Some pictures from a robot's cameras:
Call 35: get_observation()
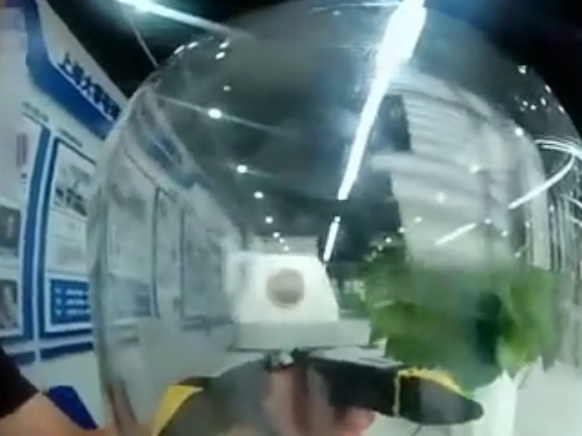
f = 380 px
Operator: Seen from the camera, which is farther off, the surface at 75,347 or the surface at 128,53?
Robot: the surface at 128,53
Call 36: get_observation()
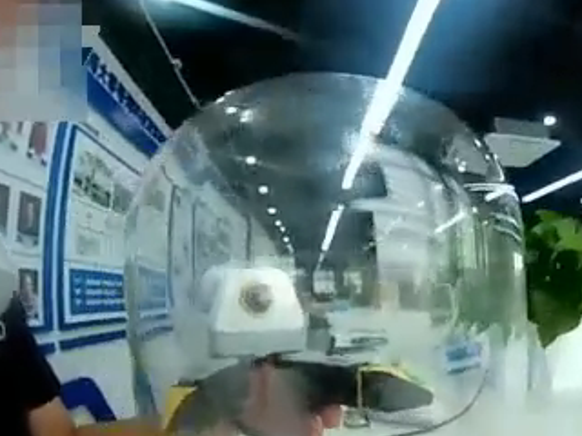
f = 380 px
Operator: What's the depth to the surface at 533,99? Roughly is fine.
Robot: 2.9 meters
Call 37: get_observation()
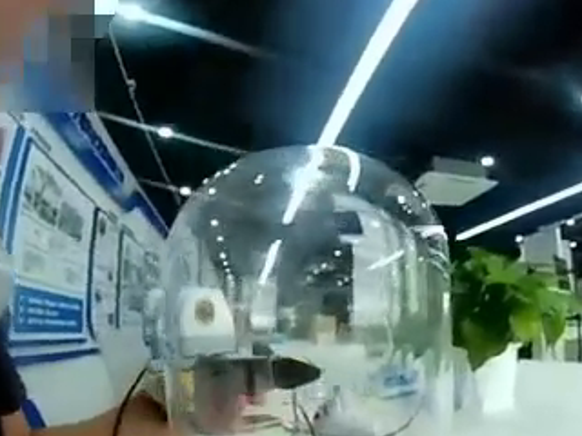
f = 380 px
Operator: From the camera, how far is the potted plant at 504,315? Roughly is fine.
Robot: 0.6 meters
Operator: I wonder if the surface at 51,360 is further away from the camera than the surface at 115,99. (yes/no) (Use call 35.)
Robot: no
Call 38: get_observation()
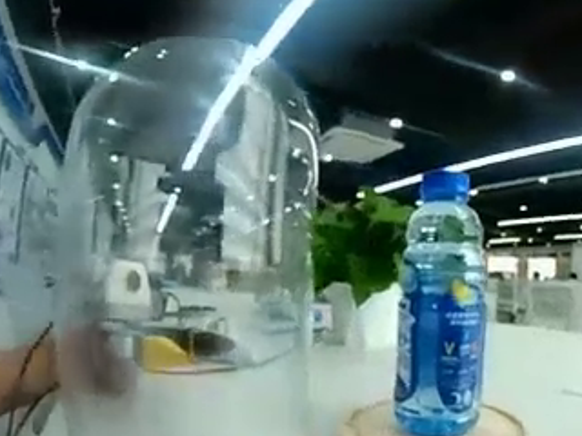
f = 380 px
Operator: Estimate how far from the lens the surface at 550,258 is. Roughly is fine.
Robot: 4.2 meters
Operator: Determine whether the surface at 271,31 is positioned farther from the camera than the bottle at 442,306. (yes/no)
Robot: yes
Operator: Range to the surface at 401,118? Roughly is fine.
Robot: 3.8 meters
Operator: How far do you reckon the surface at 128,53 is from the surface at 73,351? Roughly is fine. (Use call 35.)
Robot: 2.1 meters
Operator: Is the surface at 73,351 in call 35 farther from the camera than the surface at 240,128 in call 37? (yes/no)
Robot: no
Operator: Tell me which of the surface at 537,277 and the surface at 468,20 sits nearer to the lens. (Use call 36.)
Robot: the surface at 537,277
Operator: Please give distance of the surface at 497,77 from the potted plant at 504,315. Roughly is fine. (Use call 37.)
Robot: 2.7 meters
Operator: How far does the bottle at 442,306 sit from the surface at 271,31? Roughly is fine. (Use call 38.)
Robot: 2.7 meters
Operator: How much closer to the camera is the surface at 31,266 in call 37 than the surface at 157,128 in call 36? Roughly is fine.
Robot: 1.4 meters
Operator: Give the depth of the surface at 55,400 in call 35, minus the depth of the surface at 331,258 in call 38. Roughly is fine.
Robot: 0.9 meters
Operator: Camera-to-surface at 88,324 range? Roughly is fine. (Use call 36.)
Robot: 1.9 meters
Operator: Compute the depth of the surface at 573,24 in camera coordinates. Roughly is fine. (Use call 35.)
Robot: 1.9 meters
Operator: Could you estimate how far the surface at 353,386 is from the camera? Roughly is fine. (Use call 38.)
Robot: 0.5 meters
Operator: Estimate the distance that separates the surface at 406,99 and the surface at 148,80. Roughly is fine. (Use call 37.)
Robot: 2.2 meters
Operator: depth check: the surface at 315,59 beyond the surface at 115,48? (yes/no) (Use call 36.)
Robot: yes
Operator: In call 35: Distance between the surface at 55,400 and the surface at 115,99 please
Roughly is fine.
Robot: 2.1 meters
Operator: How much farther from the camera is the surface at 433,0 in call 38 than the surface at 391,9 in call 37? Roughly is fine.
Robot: 0.4 meters
